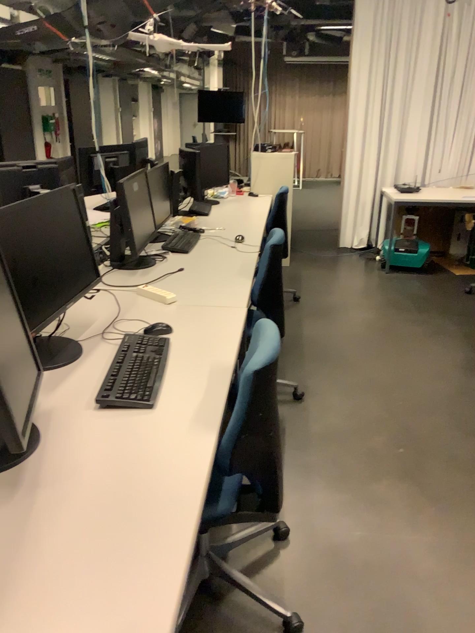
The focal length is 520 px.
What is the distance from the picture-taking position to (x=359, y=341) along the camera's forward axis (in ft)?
12.0

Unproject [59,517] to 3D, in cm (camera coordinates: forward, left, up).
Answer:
(106, 36, -42)

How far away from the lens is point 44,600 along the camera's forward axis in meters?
0.88

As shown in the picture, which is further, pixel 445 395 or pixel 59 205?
pixel 445 395

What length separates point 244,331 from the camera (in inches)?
78.4

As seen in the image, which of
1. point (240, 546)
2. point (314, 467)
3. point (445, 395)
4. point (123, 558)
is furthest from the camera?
point (445, 395)

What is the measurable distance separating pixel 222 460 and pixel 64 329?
96cm

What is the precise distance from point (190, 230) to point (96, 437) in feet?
7.59

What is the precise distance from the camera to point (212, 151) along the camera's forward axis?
15.4ft

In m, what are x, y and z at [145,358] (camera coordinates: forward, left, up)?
(1.68, 0.29, -0.16)

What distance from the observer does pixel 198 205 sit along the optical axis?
4016 millimetres

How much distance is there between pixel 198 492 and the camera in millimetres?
1135

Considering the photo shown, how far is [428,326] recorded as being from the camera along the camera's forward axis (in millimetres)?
3889

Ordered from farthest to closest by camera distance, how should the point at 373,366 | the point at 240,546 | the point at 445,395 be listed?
the point at 373,366 → the point at 445,395 → the point at 240,546

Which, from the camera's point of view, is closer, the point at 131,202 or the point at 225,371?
the point at 225,371

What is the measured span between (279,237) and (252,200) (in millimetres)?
2134

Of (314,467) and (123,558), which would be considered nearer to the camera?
(123,558)

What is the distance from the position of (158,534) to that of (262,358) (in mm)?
585

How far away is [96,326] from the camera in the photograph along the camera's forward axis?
1979 millimetres

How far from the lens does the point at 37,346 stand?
175 cm

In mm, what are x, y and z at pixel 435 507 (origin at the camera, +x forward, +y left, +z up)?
(2117, -804, -798)

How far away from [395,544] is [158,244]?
1.98 m

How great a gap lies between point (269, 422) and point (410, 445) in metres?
1.34
